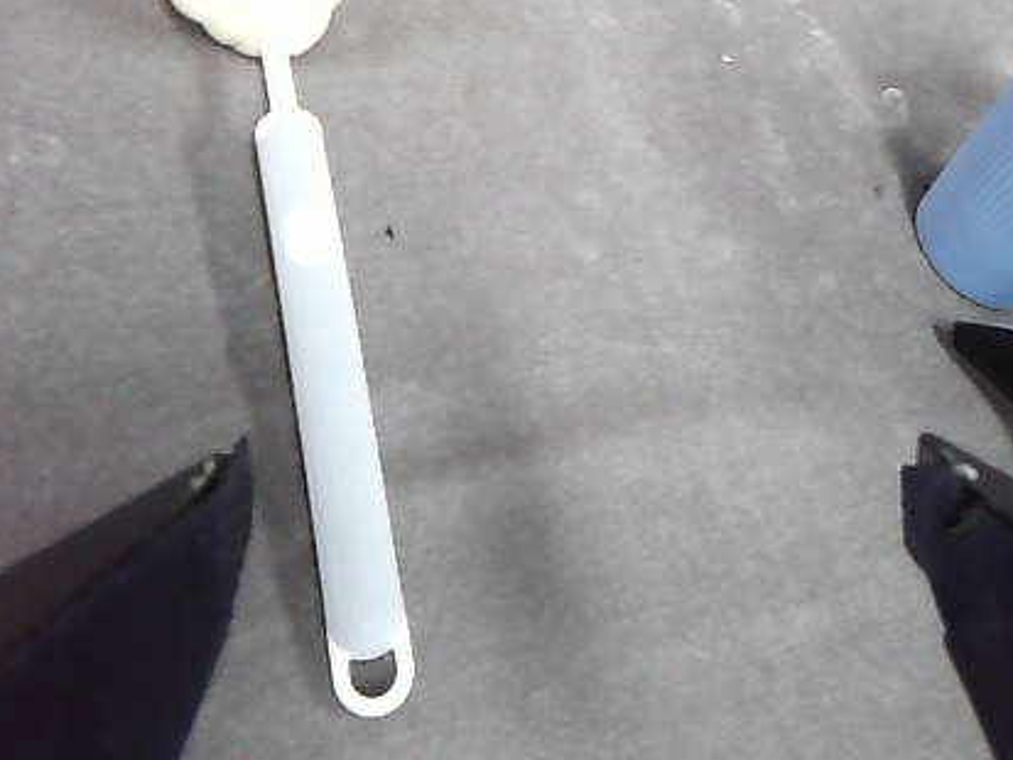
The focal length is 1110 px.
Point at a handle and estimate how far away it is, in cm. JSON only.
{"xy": [354, 545], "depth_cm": 27.0}
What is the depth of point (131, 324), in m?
0.293
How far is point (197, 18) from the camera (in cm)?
34.0
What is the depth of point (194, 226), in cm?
31.5
